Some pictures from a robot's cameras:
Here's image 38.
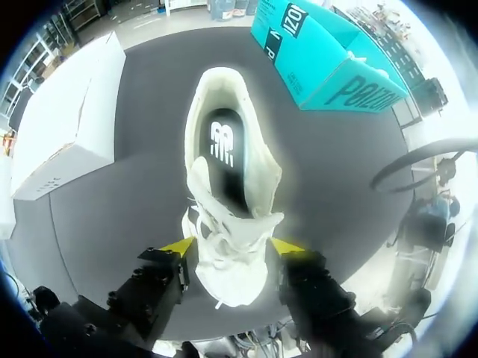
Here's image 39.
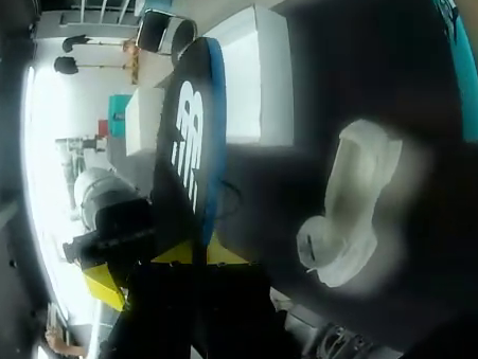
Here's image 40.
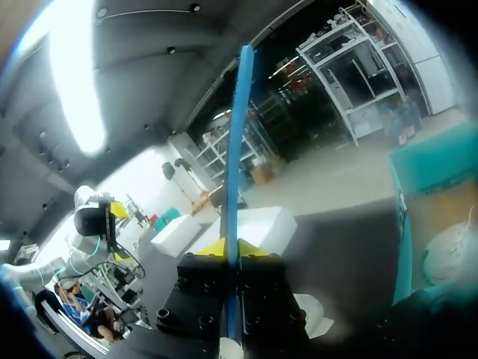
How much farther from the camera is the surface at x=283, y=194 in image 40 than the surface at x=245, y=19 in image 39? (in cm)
206.1 cm.

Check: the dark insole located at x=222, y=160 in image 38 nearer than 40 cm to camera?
Yes.

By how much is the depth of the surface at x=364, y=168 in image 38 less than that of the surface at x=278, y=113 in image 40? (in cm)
340.3 cm.

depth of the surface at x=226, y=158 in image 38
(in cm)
19.5 cm.

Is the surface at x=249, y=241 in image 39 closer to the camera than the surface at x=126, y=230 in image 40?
Yes.

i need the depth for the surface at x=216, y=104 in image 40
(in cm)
438.5 cm.

